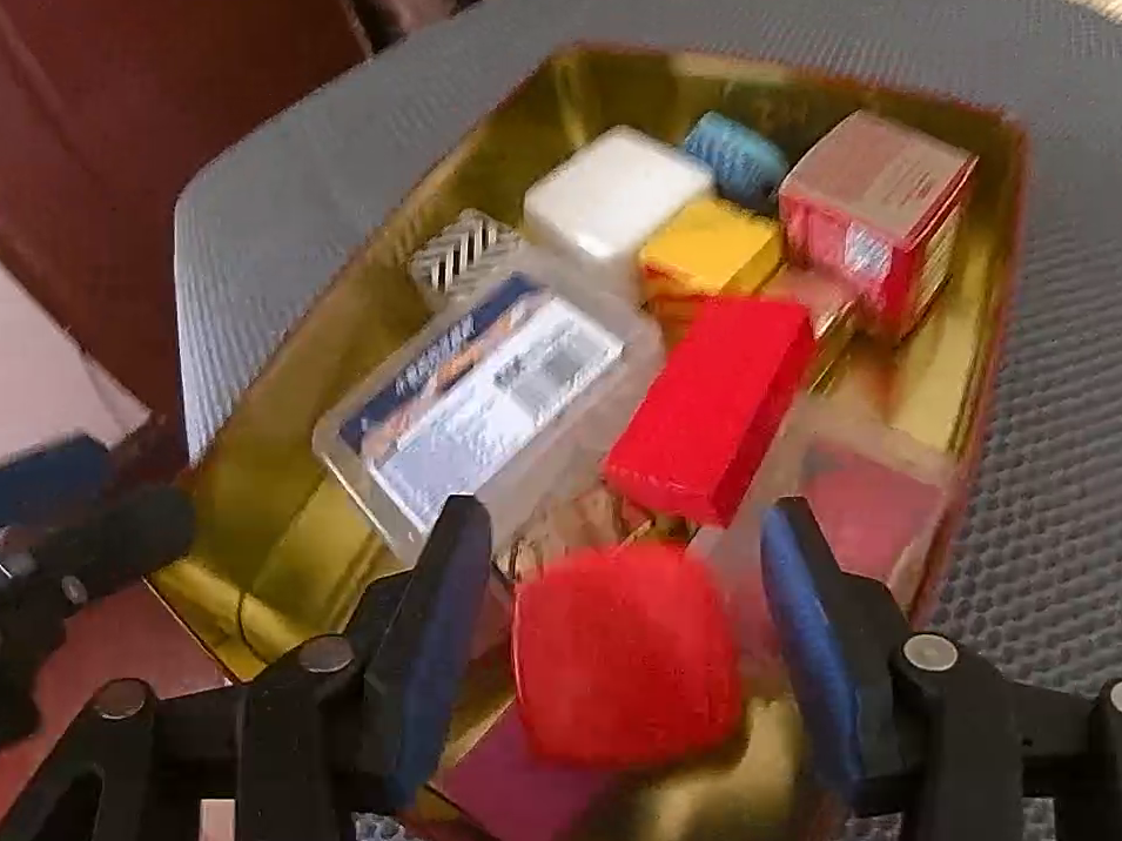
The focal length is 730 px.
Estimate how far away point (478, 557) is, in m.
0.105
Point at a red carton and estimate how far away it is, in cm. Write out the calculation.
Pixel: (690, 451)
Endpoints: (660, 372), (773, 434)
Size in pixels = sqrt((773 - 660)^2 + (434 - 372)^2) = 129 px
Real size ≈ 3.3 cm
Depth = focal length * real size / size in pixels = 730 * 3.3 / 129 = 18.7 cm
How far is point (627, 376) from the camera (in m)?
0.192
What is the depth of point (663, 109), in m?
0.270
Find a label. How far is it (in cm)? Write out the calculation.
Pixel: (521, 355)
Endpoints: (380, 484), (574, 306)
Size in pixels = sqrt((574 - 380)^2 + (484 - 306)^2) = 263 px
Real size ≈ 7.2 cm
Depth = focal length * real size / size in pixels = 730 * 7.2 / 263 = 20.0 cm
